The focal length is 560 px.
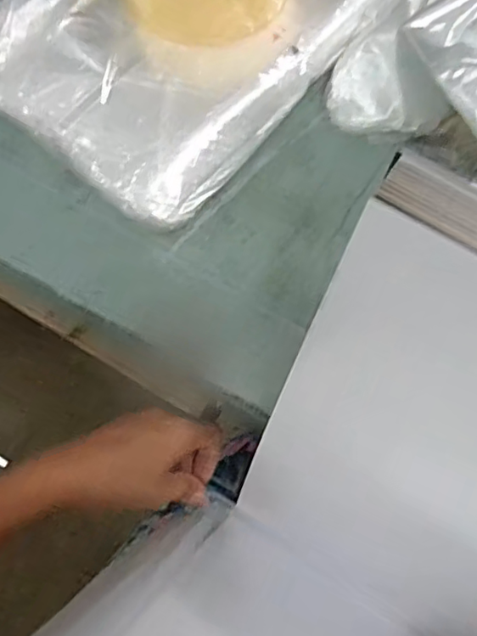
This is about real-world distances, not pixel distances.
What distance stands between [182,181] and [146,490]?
8.55 inches

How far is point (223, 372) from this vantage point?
1.273 feet

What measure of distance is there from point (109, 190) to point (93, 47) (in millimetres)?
123

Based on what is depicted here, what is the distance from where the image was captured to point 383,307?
37.6 cm

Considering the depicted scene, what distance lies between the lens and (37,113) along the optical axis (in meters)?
0.436

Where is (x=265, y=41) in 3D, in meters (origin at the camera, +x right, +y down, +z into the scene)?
(0.022, -0.216, 0.444)

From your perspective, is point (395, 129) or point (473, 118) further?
point (395, 129)

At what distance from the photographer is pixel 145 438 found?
1.203 ft

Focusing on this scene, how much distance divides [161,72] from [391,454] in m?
0.327

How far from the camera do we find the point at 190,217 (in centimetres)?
42.3

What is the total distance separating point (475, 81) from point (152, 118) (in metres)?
0.224

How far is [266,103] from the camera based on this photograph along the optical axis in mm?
435

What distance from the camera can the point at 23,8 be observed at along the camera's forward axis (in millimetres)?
457

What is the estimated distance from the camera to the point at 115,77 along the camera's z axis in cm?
43.8

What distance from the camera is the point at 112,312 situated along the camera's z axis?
0.414 meters

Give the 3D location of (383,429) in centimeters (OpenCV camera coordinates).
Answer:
(10.2, 7.8, 38.6)

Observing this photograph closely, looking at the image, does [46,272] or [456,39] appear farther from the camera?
[46,272]

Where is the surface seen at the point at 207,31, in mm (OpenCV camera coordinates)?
(-23, -226, 453)

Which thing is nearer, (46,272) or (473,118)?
(473,118)

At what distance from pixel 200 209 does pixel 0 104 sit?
0.560ft

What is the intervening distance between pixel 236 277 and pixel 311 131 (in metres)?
0.142
